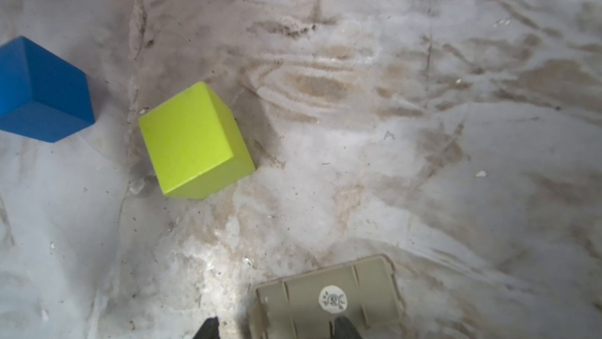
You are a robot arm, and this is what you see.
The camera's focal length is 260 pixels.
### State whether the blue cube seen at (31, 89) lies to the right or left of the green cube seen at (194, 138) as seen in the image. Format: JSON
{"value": "left"}

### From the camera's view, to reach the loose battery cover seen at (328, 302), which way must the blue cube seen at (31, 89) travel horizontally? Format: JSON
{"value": "right"}

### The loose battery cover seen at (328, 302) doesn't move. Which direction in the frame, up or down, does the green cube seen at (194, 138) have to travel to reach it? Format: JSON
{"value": "down"}

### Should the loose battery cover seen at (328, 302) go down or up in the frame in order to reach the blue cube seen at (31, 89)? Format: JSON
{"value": "up"}

